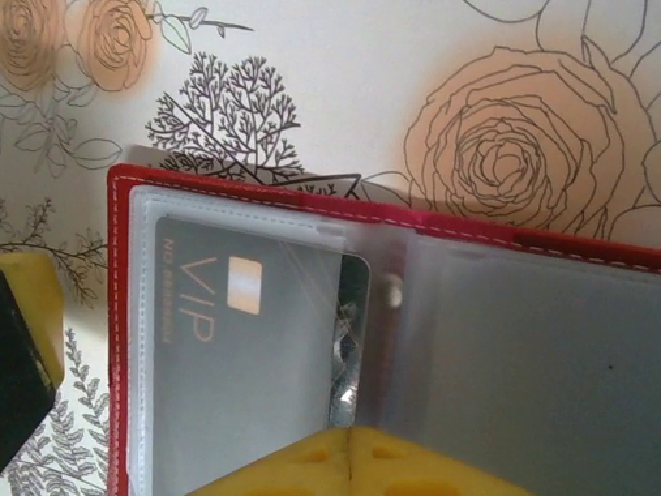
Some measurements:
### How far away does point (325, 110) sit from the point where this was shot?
I'd say 0.104 m.

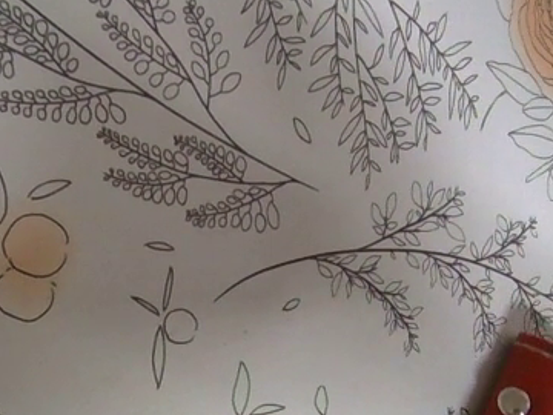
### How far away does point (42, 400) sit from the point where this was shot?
I'd say 0.093 m.

